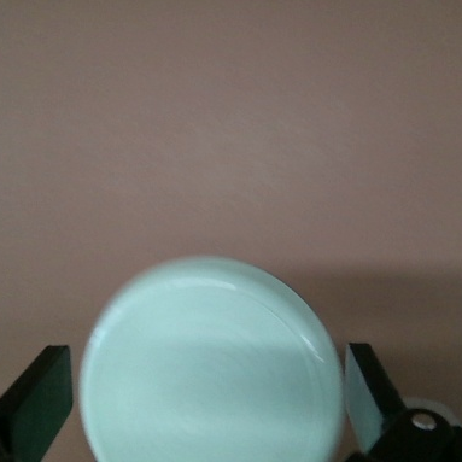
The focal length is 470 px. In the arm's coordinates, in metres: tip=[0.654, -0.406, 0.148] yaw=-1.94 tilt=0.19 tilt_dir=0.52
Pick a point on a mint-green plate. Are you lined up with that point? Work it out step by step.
Mint-green plate: pixel (211, 364)
Going straight down, the gripper lands at: (254, 281)
Offset right in the picture ≈ -0.026 m
Offset up in the picture ≈ -0.051 m
Picture right, in the arm's axes = (cos(yaw), sin(yaw)) = (cos(-1.94), sin(-1.94)) = (-0.361, -0.933)
Picture up, in the arm's axes = (-sin(yaw), cos(yaw)) = (0.933, -0.361)
Move = offset right × picture right + offset up × picture up = -0.026 × (-0.361, -0.933) + (-0.051) × (0.933, -0.361) = (-0.038, 0.043) m
New position = tip + move = (0.654, -0.406) + (-0.038, 0.043) = (0.616, -0.363) m
Distance to move = √((-0.038)² + 0.043²) = 0.057 m
Lined up (within 0.02 m)? 0.057 ≥ 0.02, so no
